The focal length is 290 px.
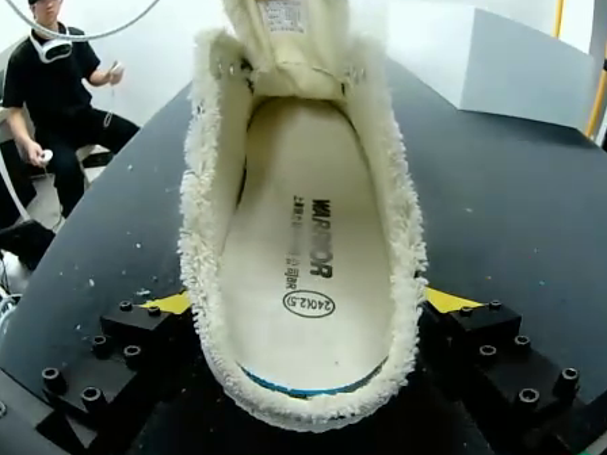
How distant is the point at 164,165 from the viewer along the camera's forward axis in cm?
21.3

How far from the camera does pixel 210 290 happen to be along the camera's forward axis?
7.9cm

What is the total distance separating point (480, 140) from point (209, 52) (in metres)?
0.274

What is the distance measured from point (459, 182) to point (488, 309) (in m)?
0.148

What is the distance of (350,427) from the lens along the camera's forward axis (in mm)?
85

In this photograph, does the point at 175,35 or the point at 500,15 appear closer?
the point at 500,15

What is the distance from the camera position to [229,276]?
0.339ft

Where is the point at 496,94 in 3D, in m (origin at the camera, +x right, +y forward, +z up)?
(0.263, 0.291, 0.172)

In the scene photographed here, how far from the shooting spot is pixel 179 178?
19.9 cm

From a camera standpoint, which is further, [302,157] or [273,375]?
[302,157]

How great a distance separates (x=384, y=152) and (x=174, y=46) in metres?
1.608

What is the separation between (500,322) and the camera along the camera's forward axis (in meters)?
0.064

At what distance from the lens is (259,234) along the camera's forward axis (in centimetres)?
12.2

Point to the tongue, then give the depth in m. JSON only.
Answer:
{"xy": [286, 18], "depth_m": 0.123}

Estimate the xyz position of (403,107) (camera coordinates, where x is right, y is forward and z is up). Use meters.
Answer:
(0.119, 0.304, 0.141)

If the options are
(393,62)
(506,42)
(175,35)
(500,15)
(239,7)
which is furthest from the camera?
(175,35)

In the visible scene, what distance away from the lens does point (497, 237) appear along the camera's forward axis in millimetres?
150

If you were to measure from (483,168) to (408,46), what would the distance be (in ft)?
1.230

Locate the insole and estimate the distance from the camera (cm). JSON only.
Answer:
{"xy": [305, 234], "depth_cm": 12.3}
